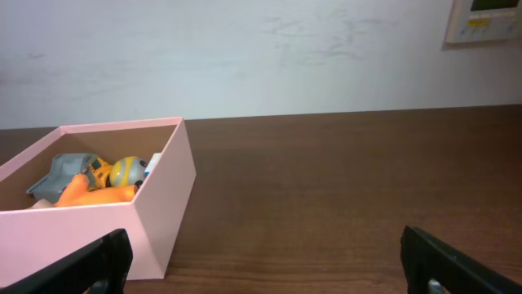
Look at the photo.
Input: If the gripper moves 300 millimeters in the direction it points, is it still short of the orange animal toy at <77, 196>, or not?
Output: No.
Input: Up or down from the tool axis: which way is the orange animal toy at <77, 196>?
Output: Down.
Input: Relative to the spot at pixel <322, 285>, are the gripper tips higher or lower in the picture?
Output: Higher.
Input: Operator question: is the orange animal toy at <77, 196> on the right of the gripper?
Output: No.
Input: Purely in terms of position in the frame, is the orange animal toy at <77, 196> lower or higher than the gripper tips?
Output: Higher.
